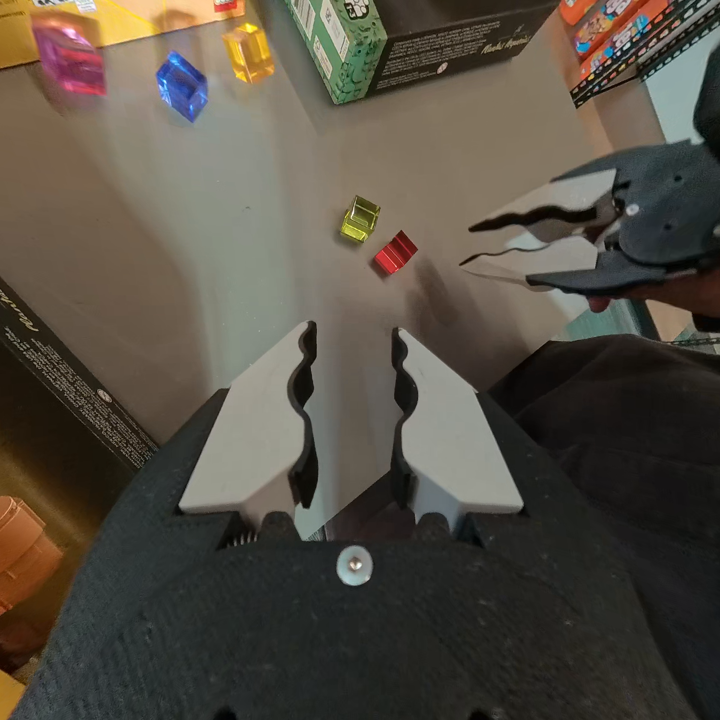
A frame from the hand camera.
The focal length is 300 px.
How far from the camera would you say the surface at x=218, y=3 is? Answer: About 23.7 centimeters from the camera.
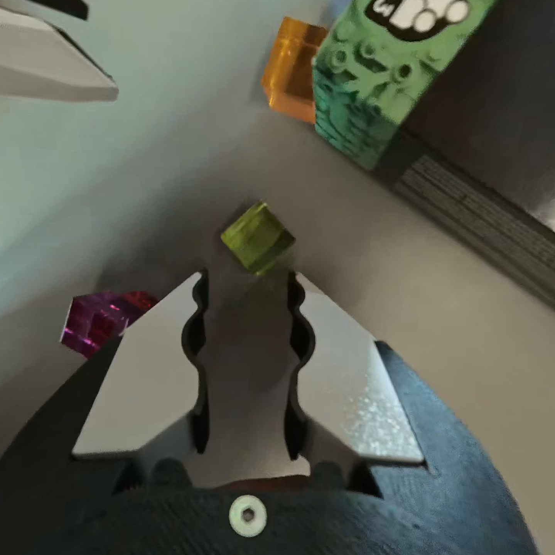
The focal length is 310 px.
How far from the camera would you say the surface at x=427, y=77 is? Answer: About 9.1 centimeters from the camera.
